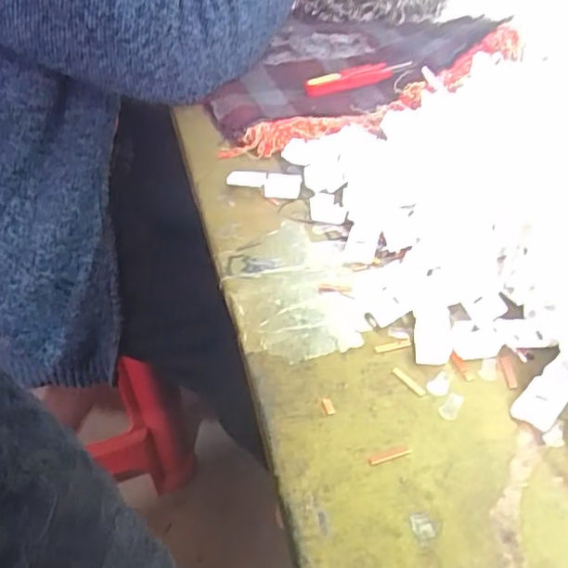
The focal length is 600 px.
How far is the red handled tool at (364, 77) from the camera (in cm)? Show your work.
Edge pixels: (305, 90), (411, 64)
Physical span parallel to the image plane ≈ 10.7 cm
Span in pixels = sqrt((411 - 305)^2 + (90 - 64)^2) = 109 px
Depth = focal length * physical span / span in pixels = 600 * 10.7 / 109 = 58.9 cm
